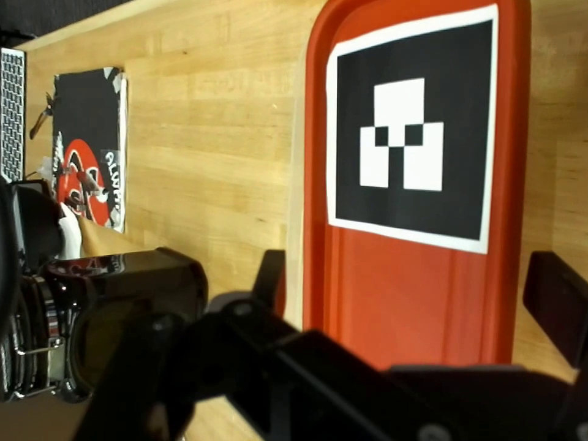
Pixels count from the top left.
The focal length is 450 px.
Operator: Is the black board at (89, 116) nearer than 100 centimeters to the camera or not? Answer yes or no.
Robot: yes
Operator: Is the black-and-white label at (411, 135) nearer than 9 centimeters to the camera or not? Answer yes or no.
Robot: no
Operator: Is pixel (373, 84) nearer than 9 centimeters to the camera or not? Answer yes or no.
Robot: no
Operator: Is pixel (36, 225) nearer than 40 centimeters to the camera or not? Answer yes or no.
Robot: no
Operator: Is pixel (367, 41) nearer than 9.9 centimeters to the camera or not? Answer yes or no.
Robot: no
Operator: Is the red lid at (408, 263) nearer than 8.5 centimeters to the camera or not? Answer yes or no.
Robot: no
